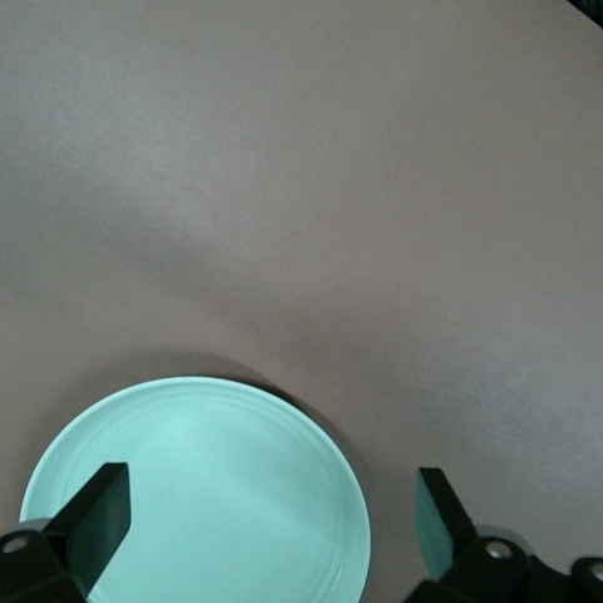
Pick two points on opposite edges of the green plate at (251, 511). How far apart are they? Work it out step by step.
Real size ≈ 18.7 cm
Edges: (27, 489), (359, 489)
Apparent size = 359 - 27 = 332 px
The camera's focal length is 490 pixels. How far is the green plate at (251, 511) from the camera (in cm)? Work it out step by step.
Distance = focal length × real size / apparent size = 490 × 18.7 / 332 = 27.6 cm
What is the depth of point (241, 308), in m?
0.29
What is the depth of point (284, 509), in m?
0.30
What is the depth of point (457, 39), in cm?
28.0
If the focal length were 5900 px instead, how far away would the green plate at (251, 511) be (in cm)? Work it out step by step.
Distance = focal length × real size / apparent size = 5900 × 18.7 / 332 = 332.3 cm
